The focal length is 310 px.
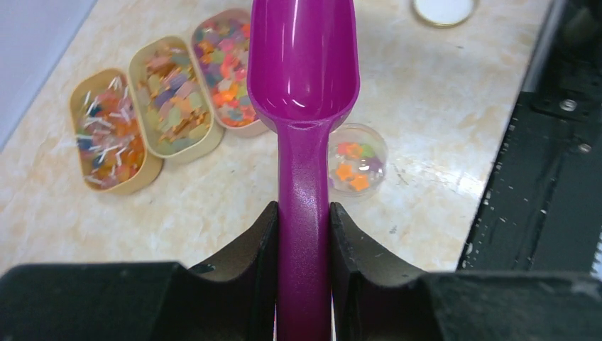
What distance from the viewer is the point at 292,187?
127 millimetres

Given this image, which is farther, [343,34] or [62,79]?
[62,79]

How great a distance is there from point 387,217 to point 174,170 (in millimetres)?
303

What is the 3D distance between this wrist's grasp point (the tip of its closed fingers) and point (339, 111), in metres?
0.050

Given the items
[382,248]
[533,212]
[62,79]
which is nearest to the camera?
[382,248]

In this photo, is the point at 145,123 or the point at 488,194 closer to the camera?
the point at 488,194

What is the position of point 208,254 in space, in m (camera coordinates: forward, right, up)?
(0.402, -0.128, -0.110)

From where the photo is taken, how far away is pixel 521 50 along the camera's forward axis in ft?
1.294

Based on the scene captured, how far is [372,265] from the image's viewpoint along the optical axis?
0.079 m

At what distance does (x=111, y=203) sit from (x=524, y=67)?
596 mm

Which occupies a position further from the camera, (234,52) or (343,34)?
(234,52)

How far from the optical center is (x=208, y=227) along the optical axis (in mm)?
411

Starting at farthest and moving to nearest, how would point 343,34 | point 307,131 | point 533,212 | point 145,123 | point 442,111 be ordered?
point 145,123 > point 442,111 > point 533,212 > point 343,34 > point 307,131

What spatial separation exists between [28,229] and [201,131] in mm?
319

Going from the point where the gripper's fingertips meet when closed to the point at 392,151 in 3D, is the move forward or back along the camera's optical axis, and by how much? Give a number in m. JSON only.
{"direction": "forward", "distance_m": 0.243}

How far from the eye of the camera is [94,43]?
0.533m

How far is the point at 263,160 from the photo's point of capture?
0.421 m

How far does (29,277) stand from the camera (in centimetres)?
3.3

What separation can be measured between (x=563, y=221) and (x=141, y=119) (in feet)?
1.748

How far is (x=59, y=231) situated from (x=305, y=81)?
0.487 m

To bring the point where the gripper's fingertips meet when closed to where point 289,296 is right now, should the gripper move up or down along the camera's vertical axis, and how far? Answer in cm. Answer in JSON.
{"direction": "down", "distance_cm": 2.9}

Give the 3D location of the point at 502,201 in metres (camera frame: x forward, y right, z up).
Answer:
(0.353, 0.228, -0.036)

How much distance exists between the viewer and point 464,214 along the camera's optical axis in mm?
358

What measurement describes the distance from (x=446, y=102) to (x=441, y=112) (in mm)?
15

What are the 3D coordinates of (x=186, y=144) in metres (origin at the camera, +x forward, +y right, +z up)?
(0.418, -0.163, 0.035)

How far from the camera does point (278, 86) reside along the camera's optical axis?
15.8 centimetres

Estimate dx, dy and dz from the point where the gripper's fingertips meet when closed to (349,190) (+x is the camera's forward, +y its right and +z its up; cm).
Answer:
(23.7, 5.5, -0.5)
